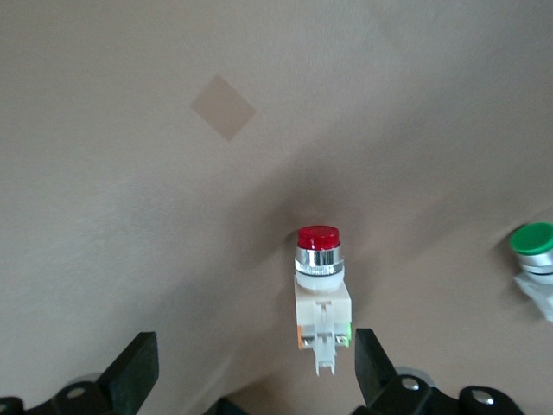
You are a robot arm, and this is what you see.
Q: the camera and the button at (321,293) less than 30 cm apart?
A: Yes.
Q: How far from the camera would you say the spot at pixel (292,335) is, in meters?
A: Roughly 0.222 m.
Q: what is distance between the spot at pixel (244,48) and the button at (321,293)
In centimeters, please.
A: Roughly 13.9 cm.
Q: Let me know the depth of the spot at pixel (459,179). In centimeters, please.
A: Roughly 19.7 cm.
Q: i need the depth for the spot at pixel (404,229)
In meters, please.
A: Roughly 0.204 m.
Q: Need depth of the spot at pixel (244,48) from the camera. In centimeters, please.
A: Roughly 18.0 cm.
